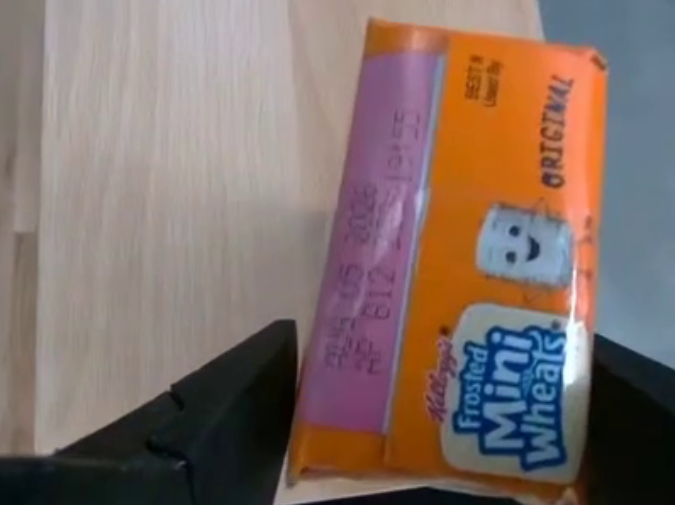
[request] Give the true size of the orange box along its longest axis.
[reply] The span of the orange box along its longest direction is 70 mm.
[request] Is the orange box small enough across to fit a 22 mm opening?
[reply] no
